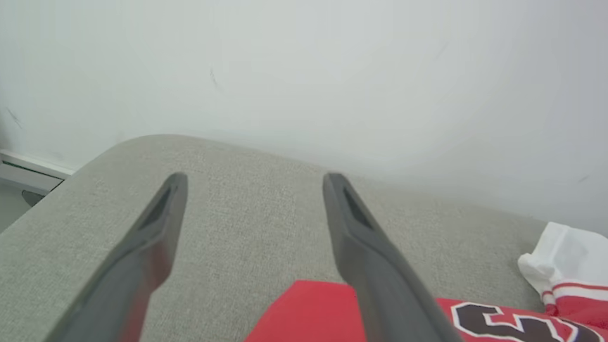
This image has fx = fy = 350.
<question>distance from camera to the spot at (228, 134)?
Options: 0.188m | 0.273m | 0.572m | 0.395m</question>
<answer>0.572m</answer>
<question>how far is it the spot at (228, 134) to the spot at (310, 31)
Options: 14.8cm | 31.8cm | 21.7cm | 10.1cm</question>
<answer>21.7cm</answer>
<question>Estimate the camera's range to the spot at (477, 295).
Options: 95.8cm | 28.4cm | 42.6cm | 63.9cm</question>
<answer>28.4cm</answer>
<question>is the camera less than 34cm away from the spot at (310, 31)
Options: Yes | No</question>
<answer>No</answer>
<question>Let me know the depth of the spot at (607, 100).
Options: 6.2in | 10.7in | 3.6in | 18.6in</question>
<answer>18.6in</answer>
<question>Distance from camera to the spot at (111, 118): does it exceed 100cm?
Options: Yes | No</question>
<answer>No</answer>
